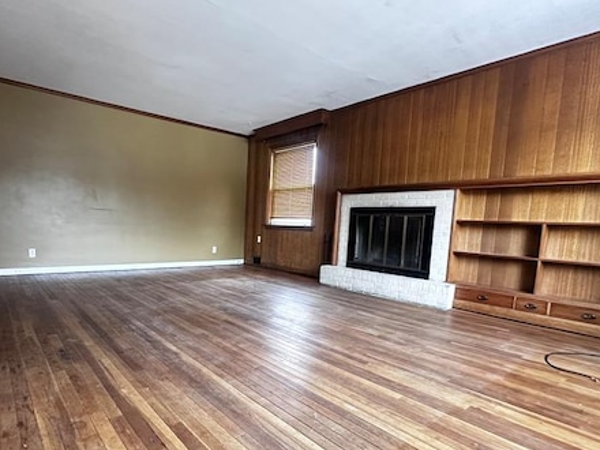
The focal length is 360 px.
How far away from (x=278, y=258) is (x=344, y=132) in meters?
2.42

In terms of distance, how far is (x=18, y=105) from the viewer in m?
4.56

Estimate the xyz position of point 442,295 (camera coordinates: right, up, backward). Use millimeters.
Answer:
(1535, -802, -4088)

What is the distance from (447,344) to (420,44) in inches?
110

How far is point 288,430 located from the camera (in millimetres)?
1459

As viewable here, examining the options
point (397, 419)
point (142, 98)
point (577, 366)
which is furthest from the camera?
point (142, 98)

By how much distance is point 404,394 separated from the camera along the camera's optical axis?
1.88 m

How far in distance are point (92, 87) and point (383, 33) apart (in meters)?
3.72

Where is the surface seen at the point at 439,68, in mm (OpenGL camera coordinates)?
(1485, 1671, -4328)

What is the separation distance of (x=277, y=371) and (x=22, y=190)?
466 cm

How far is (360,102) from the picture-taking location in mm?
5413

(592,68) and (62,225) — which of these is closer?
(592,68)

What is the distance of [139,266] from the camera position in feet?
18.9

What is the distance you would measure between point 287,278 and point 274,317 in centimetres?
234

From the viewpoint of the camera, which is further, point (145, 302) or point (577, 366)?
point (145, 302)

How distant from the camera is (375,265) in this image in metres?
4.87

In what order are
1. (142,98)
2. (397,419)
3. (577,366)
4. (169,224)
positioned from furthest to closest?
(169,224), (142,98), (577,366), (397,419)

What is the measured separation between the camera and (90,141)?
519 cm

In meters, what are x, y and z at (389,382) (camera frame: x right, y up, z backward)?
(0.49, -0.90, -2.02)

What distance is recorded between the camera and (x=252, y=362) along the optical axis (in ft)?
7.08

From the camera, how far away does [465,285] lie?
4055mm

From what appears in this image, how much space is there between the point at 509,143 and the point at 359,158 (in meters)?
1.86

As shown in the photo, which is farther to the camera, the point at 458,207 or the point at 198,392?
the point at 458,207
